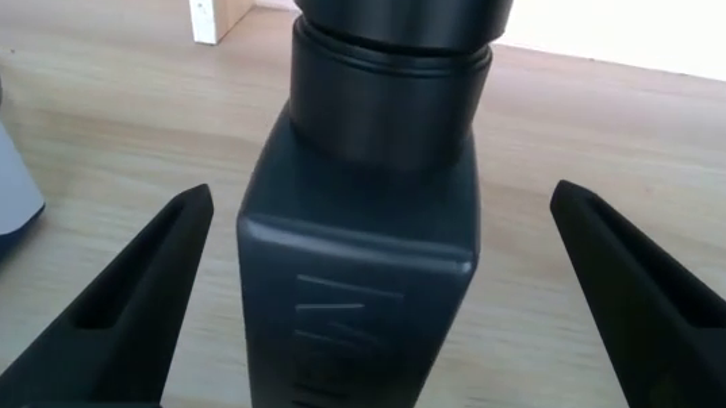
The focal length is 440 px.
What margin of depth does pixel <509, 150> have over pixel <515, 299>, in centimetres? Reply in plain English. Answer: The difference in camera distance, pixel <509, 150> minus pixel <515, 299>, is 9.2 centimeters.
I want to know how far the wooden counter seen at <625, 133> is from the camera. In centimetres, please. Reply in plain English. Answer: The z-distance from the camera to the wooden counter seen at <625, 133> is 31.7 centimeters.
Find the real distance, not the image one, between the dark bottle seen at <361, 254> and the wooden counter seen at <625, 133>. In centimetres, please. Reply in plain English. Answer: The straight-line distance between the dark bottle seen at <361, 254> and the wooden counter seen at <625, 133> is 32.6 centimeters.
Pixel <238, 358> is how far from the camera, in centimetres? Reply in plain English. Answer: The distance between the lens and pixel <238, 358> is 14.8 centimeters.
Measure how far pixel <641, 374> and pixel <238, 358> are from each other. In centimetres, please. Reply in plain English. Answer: The segment joining pixel <641, 374> and pixel <238, 358> has a length of 11.7 centimeters.
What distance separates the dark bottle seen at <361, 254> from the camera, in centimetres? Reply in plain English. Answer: The distance from the camera to the dark bottle seen at <361, 254> is 5.6 centimeters.
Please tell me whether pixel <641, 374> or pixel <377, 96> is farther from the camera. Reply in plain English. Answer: Between pixel <641, 374> and pixel <377, 96>, the object deeper in the scene is pixel <641, 374>.
